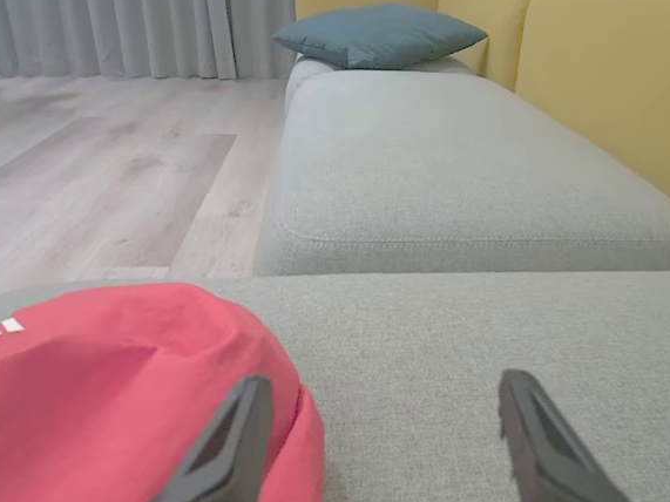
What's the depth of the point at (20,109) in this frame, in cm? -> Approx. 284.0 centimeters
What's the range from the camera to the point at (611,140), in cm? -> Approx. 103.0 centimeters
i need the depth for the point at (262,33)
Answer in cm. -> Approx. 363.1 centimeters
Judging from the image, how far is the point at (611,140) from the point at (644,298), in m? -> Approx. 0.695 meters
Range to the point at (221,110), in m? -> Approx. 2.833 meters
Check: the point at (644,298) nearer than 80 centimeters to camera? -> Yes
